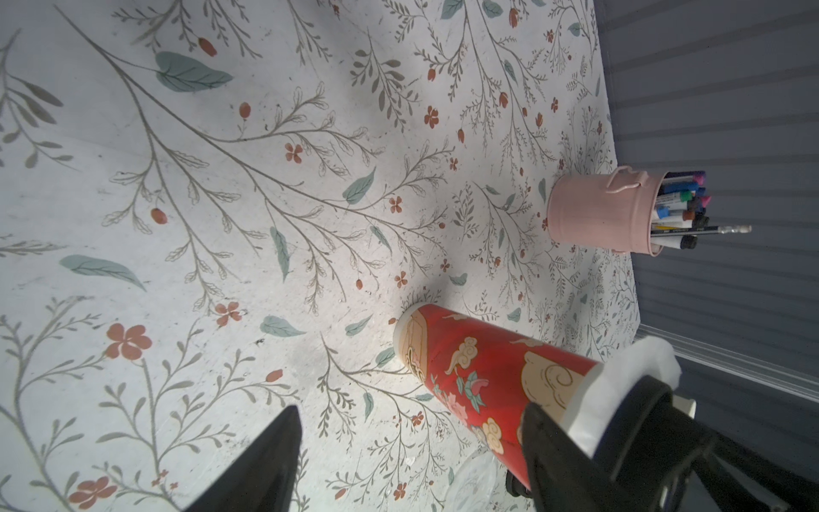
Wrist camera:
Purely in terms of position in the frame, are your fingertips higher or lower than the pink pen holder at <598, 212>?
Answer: Lower
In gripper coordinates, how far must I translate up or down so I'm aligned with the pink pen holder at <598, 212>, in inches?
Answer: Down by 1.0 in
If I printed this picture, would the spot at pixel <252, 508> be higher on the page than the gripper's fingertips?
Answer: No
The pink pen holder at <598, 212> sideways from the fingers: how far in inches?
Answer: Right by 9.1 in
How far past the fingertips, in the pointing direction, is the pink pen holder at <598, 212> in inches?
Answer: Roughly 10.6 in
